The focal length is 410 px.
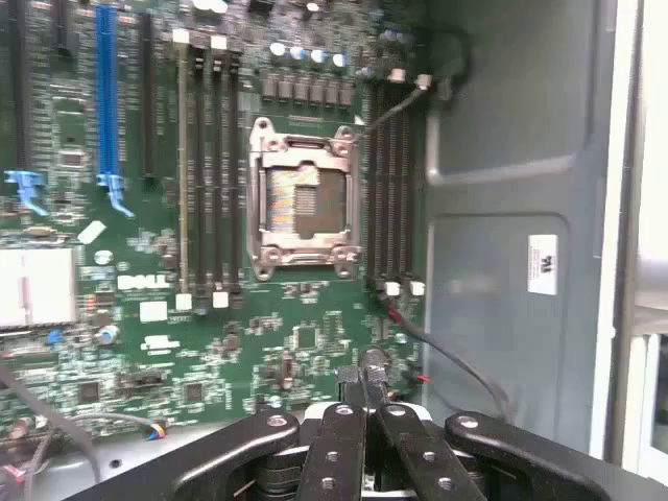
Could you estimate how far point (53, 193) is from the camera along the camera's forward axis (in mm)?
243

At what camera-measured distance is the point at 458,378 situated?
0.921ft

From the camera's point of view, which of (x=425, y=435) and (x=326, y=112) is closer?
(x=425, y=435)

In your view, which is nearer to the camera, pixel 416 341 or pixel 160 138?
pixel 160 138

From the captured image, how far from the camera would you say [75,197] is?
0.807ft

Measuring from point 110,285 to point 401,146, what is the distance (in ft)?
0.670

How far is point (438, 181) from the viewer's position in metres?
0.270

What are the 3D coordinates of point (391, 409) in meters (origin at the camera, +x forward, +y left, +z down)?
(0.114, -0.016, 0.043)

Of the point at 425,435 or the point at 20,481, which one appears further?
the point at 20,481

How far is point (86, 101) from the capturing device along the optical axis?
24.5 centimetres

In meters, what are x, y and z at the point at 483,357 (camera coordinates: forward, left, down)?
(0.276, -0.102, 0.069)

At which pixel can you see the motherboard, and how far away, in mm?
(208,344), 265 mm

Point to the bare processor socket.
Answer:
(303, 199)

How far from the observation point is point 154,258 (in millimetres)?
256

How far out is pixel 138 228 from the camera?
0.838 ft

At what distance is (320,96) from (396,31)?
0.065 metres

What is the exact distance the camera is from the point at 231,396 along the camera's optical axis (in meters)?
0.269

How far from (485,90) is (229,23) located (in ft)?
0.552

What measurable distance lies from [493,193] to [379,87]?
101 mm
